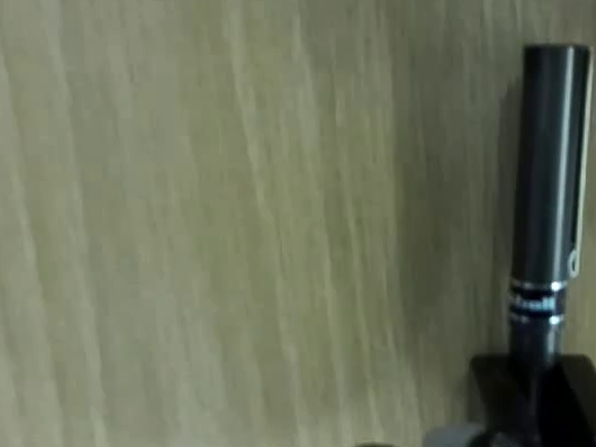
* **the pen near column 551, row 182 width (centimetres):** 1.2
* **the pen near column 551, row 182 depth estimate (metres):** 0.143
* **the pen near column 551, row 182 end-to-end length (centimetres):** 6.3
